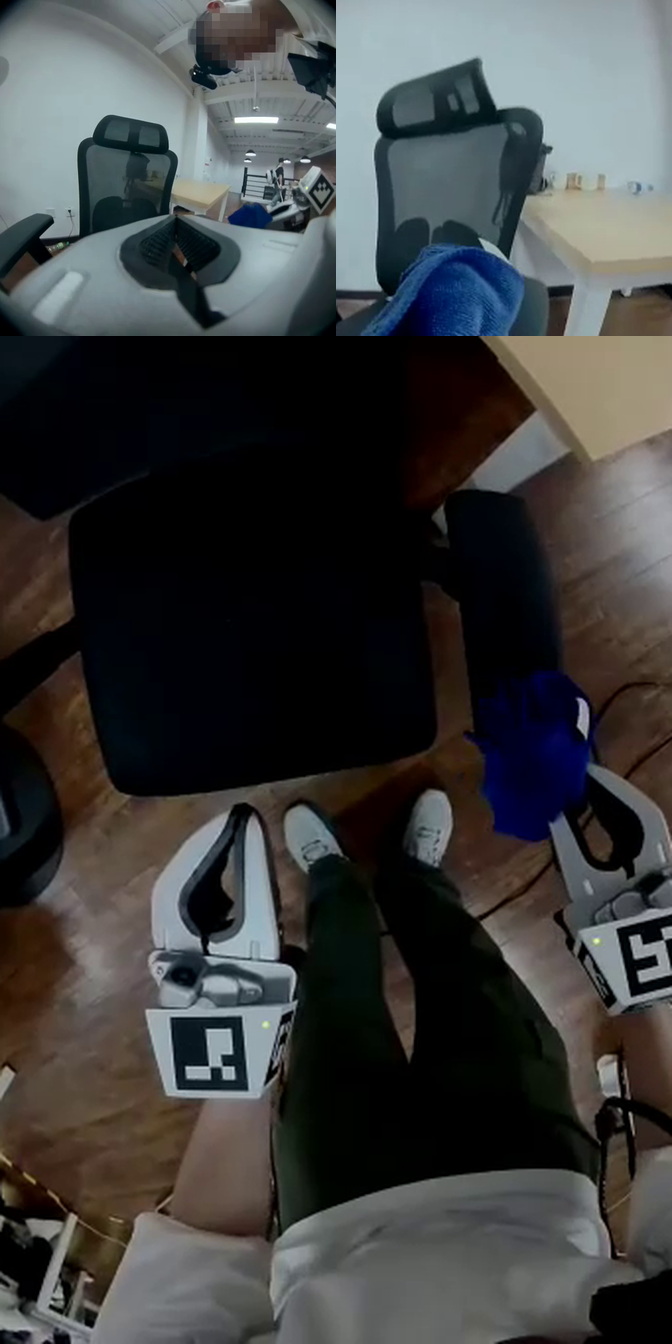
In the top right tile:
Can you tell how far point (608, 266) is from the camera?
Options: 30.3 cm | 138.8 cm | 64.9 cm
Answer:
30.3 cm
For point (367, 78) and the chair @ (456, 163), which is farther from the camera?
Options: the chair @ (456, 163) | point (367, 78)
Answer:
point (367, 78)
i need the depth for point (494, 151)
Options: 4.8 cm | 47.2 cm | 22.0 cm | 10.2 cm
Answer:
47.2 cm
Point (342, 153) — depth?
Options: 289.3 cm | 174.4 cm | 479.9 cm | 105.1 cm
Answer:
105.1 cm
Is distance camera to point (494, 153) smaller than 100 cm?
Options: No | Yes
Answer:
Yes
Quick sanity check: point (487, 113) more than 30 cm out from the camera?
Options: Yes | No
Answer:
Yes
